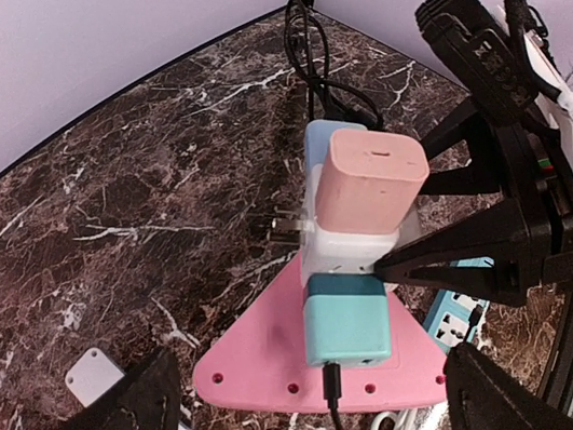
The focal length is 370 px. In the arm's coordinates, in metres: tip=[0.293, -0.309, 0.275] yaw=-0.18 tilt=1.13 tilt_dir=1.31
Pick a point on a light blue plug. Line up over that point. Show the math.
Light blue plug: pixel (345, 306)
Going straight down, the gripper lands at: (286, 399)
Offset right in the image ≈ 0.025 m
Offset up in the image ≈ 0.044 m
Image right, in the arm's axes = (cos(yaw), sin(yaw)) = (cos(-0.18), sin(-0.18)) = (0.984, -0.179)
Image up, in the arm's axes = (-sin(yaw), cos(yaw)) = (0.179, 0.984)
Move = offset right × image right + offset up × image up = 0.025 × (0.984, -0.179) + 0.044 × (0.179, 0.984) = (0.032, 0.039) m
Goal = tip + move = (0.293, -0.309) + (0.032, 0.039) = (0.325, -0.270) m
Length of the move = √(0.032² + 0.039²) = 0.050 m
Already lined up (within 0.02 m)? 0.050 ≥ 0.02, so no
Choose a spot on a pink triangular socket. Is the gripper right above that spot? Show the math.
Pink triangular socket: pixel (255, 370)
Going straight down, the gripper lands at: (286, 399)
Offset right in the image ≈ -0.017 m
Offset up in the image ≈ 0.016 m
Image right, in the arm's axes = (cos(yaw), sin(yaw)) = (cos(-0.18), sin(-0.18)) = (0.984, -0.179)
Image up, in the arm's axes = (-sin(yaw), cos(yaw)) = (0.179, 0.984)
Move = offset right × image right + offset up × image up = -0.017 × (0.984, -0.179) + 0.016 × (0.179, 0.984) = (-0.014, 0.019) m
Goal = tip + move = (0.293, -0.309) + (-0.014, 0.019) = (0.279, -0.290) m
Length of the move = √((-0.014)² + 0.019²) = 0.024 m
Lined up (within 0.02 m)? 0.024 ≥ 0.02, so no
